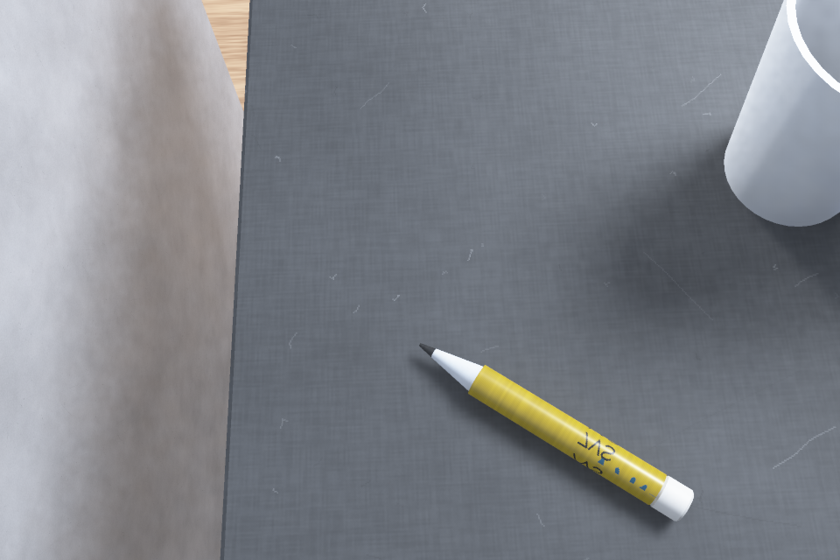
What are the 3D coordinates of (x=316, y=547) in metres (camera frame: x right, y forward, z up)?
(-0.040, 0.312, -0.102)

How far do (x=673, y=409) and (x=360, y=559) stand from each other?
0.452 ft

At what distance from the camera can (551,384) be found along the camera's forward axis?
0.335 meters

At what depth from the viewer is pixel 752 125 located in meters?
0.325

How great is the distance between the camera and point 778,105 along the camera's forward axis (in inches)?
11.78

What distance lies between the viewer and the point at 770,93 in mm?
302

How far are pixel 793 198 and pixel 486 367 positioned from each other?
5.67 inches

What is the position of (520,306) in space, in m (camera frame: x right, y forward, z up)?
(0.043, 0.347, -0.011)

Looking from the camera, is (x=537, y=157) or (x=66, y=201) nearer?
(x=537, y=157)

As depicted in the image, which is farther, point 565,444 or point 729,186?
point 729,186

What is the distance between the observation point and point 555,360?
33.8 cm

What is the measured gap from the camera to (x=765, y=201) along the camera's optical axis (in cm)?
34.9

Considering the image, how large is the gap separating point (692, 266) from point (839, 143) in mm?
84

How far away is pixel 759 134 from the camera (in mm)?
322

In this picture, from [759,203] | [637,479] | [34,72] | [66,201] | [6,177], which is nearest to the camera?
[637,479]

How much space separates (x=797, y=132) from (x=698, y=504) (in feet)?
0.477

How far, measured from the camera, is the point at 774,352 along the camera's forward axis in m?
0.339
